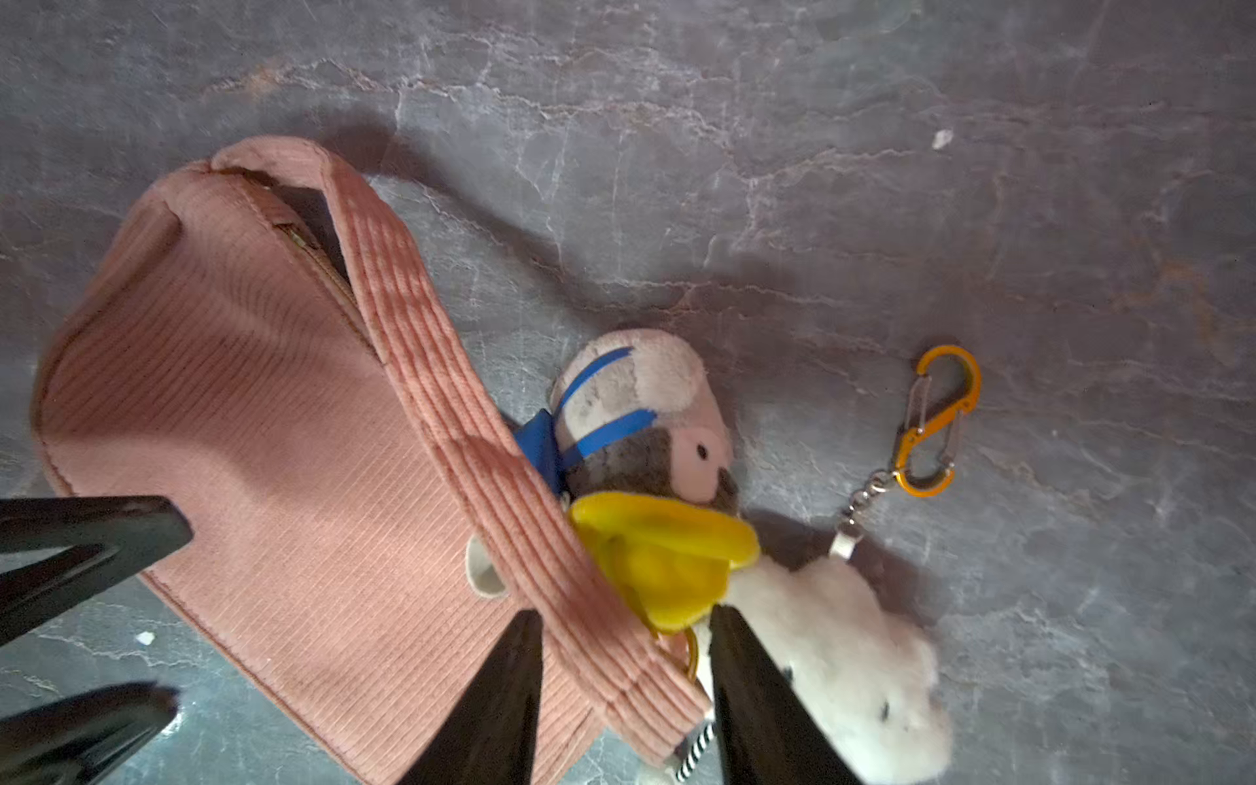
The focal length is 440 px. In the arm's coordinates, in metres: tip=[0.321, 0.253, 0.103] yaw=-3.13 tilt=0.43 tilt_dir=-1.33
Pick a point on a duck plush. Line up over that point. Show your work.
Duck plush: pixel (644, 401)
Going straight down, the gripper lands at: (629, 594)
Error right in the image ≈ 0.003 m
Error up in the image ≈ 0.045 m
Image right, in the arm's axes = (cos(yaw), sin(yaw)) = (cos(-3.13), sin(-3.13)) = (-1.000, -0.012)
Image up, in the arm's axes = (-sin(yaw), cos(yaw)) = (0.012, -1.000)
Move = error right × image right + error up × image up = 0.003 × (-1.000, -0.012) + 0.045 × (0.012, -1.000) = (-0.002, -0.045) m
Goal = tip + move = (0.321, 0.253) + (-0.002, -0.045) = (0.319, 0.208) m
Distance to move = √((-0.002)² + (-0.045)²) = 0.045 m
Already lined up (within 0.02 m)? 0.045 ≥ 0.02, so no
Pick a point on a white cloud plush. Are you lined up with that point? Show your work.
White cloud plush: pixel (850, 666)
Going straight down, the gripper lands at: (629, 594)
Error right in the image ≈ 0.071 m
Error up in the image ≈ -0.038 m
Image right, in the arm's axes = (cos(yaw), sin(yaw)) = (cos(-3.13), sin(-3.13)) = (-1.000, -0.012)
Image up, in the arm's axes = (-sin(yaw), cos(yaw)) = (0.012, -1.000)
Move = error right × image right + error up × image up = 0.071 × (-1.000, -0.012) + (-0.038) × (0.012, -1.000) = (-0.071, 0.037) m
Goal = tip + move = (0.321, 0.253) + (-0.071, 0.037) = (0.250, 0.290) m
Distance to move = √((-0.071)² + 0.037²) = 0.080 m
Lined up (within 0.02 m)? 0.080 ≥ 0.02, so no
